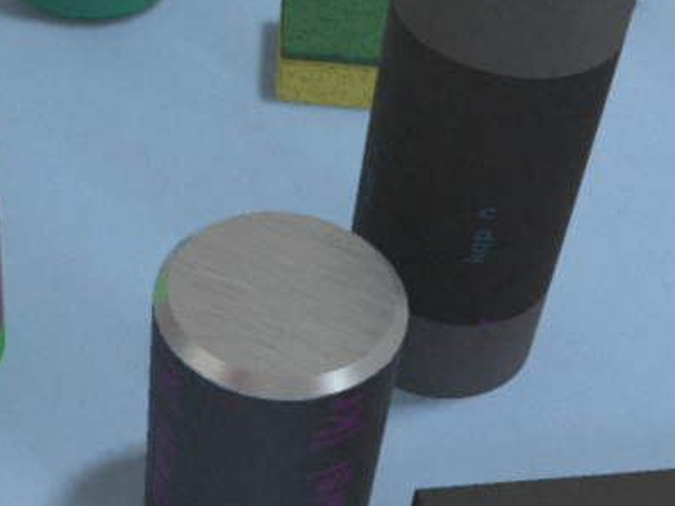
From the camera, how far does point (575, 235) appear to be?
2.048ft

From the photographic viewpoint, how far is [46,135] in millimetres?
632

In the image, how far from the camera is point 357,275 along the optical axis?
437 mm

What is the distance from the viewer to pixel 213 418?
41.8 centimetres

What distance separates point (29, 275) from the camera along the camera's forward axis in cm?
57.3

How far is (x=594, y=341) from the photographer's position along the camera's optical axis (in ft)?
1.910

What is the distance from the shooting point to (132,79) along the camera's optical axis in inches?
26.18

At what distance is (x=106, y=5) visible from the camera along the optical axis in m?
0.682

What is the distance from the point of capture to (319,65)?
2.134ft

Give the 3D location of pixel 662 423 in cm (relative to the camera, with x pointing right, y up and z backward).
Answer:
(12.0, -6.3, -55.6)
